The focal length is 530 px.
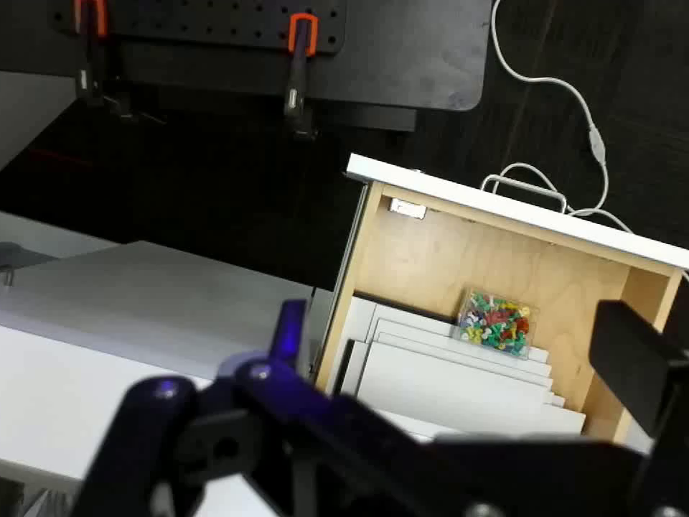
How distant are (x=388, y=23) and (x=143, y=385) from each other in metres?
0.530

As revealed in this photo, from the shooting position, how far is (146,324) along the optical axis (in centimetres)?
73.0

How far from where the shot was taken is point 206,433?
0.110 metres

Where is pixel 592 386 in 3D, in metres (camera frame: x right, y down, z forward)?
(0.318, 0.165, 0.674)

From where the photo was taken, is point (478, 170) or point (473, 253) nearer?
point (473, 253)

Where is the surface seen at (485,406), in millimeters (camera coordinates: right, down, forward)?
(178, 187, 662)

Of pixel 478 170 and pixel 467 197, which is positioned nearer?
pixel 467 197

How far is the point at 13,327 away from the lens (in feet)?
1.683

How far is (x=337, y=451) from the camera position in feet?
0.278

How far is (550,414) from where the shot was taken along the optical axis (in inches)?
26.21

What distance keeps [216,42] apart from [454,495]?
57.0 centimetres

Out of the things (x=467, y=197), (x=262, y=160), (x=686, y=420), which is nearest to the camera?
(x=686, y=420)

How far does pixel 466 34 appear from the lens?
55.4 centimetres

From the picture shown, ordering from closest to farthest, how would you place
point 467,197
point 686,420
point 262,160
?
1. point 686,420
2. point 467,197
3. point 262,160

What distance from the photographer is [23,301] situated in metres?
0.685

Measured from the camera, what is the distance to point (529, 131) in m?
1.419

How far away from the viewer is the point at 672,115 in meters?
1.430

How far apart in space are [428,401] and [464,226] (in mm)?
224

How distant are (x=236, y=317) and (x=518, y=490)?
0.827 meters

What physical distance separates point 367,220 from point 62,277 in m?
0.545

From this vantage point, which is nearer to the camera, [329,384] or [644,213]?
[329,384]

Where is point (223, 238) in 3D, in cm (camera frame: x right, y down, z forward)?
(-32.5, -5.3, 141.8)

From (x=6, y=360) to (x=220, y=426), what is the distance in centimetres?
51.0
